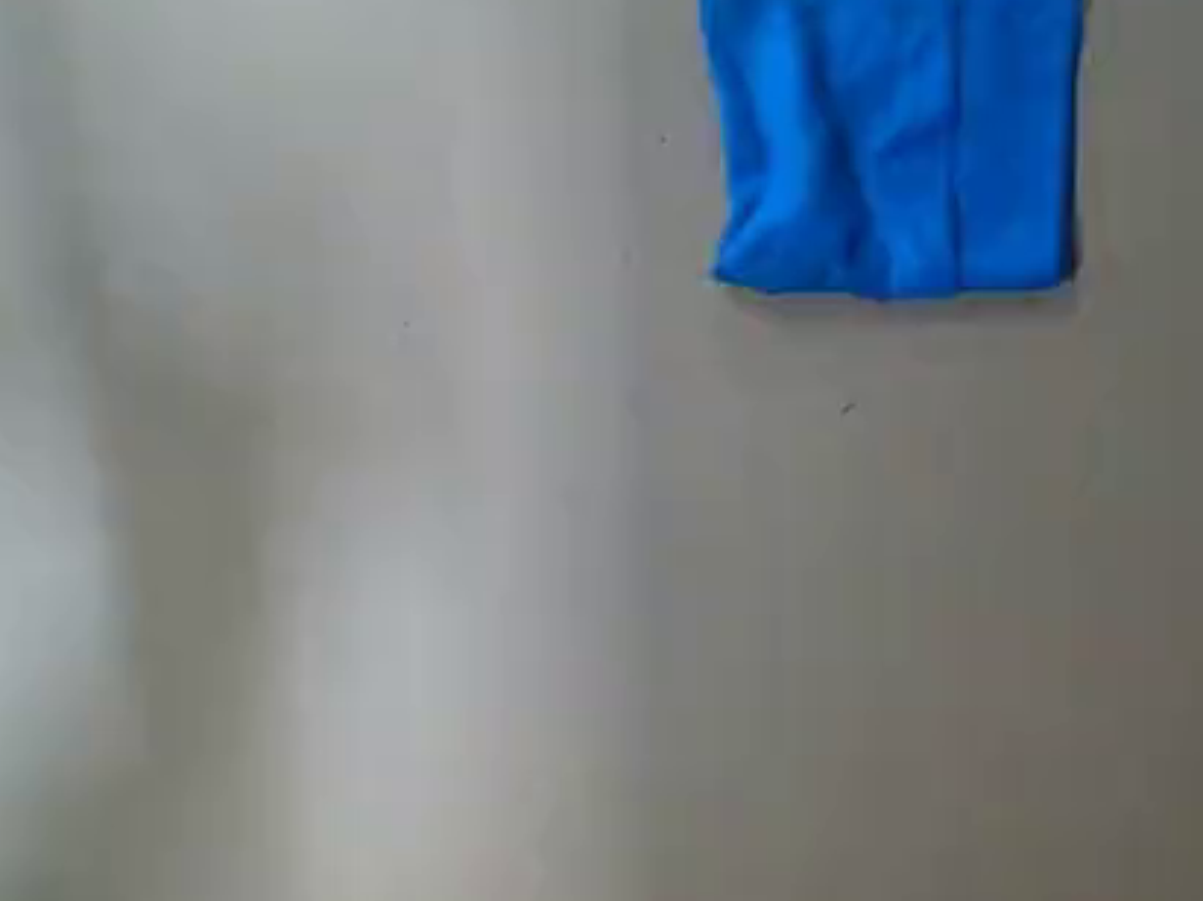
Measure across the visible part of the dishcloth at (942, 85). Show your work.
Actual span ≈ 17.0 cm
Edge pixels: (715, 98), (1077, 78)
Span in pixels = sqrt((1077 - 715)^2 + (98 - 78)^2) = 363 px
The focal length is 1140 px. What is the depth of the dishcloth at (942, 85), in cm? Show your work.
Distance = focal length * actual span / span in pixels = 1140 * 17.0 / 363 = 53.4 cm
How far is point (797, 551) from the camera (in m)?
0.59
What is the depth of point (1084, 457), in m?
0.57
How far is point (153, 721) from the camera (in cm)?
62.0
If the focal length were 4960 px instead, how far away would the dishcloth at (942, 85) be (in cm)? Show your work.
Distance = focal length * actual span / span in pixels = 4960 * 17.0 / 363 = 232.3 cm
